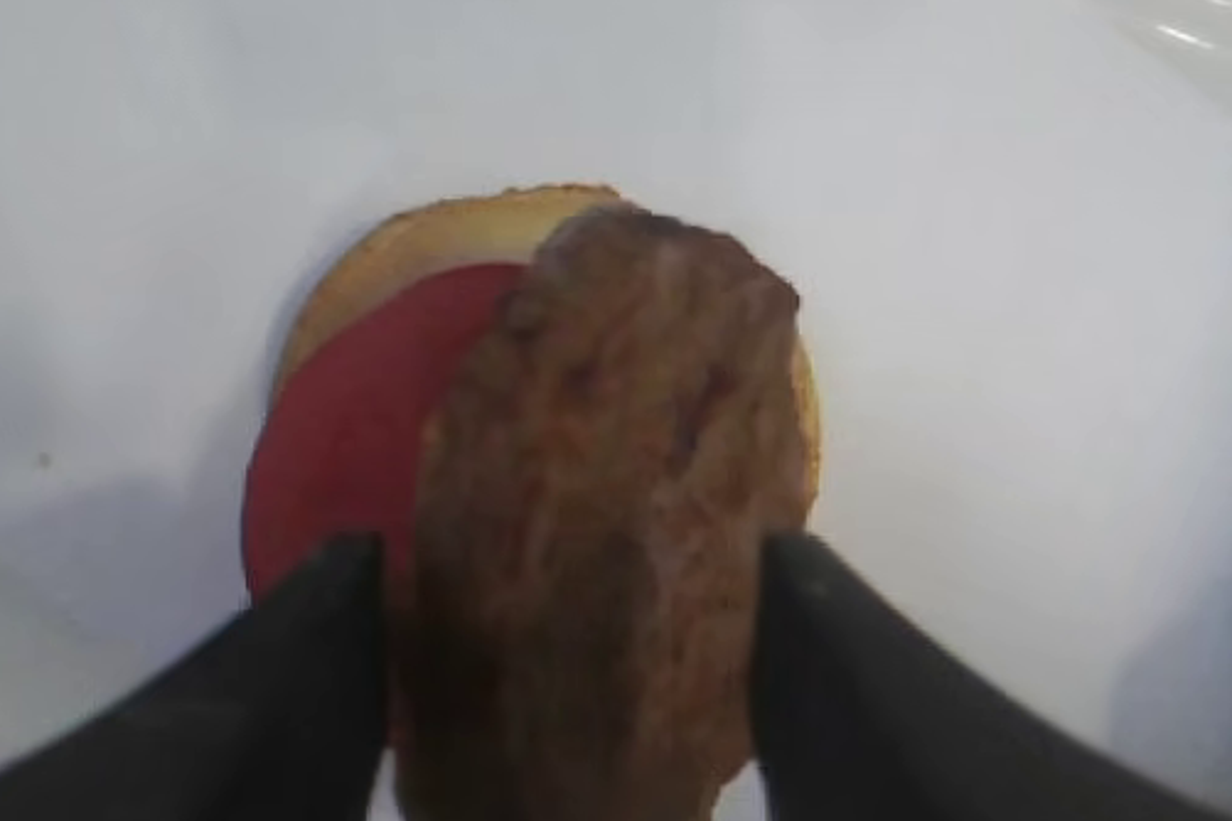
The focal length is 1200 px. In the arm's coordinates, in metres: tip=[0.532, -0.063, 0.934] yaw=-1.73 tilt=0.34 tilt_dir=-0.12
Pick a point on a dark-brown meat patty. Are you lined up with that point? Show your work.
Dark-brown meat patty: pixel (598, 561)
Spot straight below the gripper: (575, 622)
Offset right in the image ≈ 0.002 m
Offset up in the image ≈ 0.007 m
Image right, in the arm's axes = (cos(yaw), sin(yaw)) = (cos(-1.73), sin(-1.73)) = (-0.159, -0.987)
Image up, in the arm's axes = (-sin(yaw), cos(yaw)) = (0.987, -0.159)
Move = offset right × image right + offset up × image up = 0.002 × (-0.159, -0.987) + 0.007 × (0.987, -0.159) = (0.007, -0.003) m
Goal = tip + move = (0.532, -0.063) + (0.007, -0.003) = (0.539, -0.066) m
Distance to move = √(0.007² + (-0.003)²) = 0.008 m
Lined up (within 0.02 m)? 0.008 < 0.02, so yes
